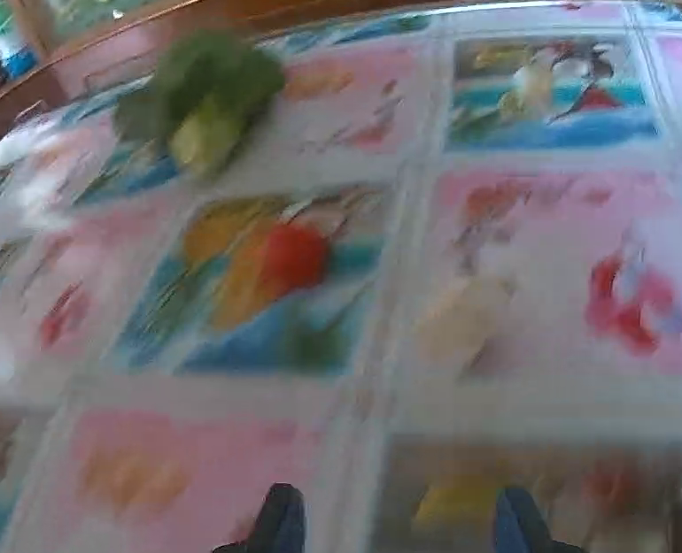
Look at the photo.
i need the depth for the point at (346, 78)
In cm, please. 37.2 centimeters
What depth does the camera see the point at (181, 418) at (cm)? 20.5 centimeters
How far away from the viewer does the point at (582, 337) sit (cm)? 18.0 centimeters
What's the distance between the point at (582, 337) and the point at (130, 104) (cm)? 33.2 centimeters
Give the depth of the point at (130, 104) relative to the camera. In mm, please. 360 millimeters
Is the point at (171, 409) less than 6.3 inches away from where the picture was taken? No
